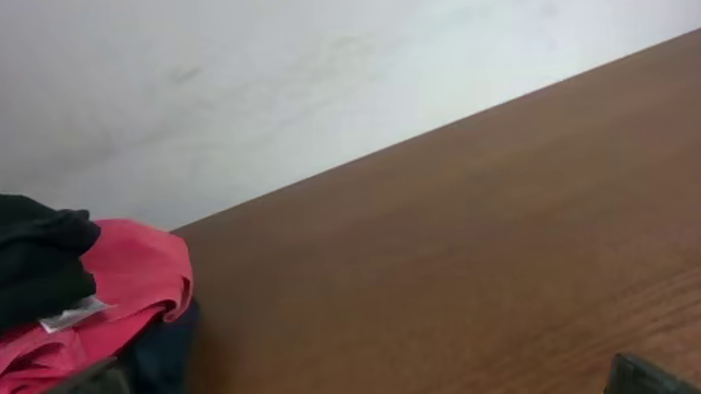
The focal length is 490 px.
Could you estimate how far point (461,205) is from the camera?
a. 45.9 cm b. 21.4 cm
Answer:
a. 45.9 cm
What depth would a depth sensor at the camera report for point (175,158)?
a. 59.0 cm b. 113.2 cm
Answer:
a. 59.0 cm
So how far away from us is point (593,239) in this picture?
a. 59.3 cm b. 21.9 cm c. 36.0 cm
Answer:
c. 36.0 cm
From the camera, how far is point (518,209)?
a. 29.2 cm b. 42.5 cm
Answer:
b. 42.5 cm
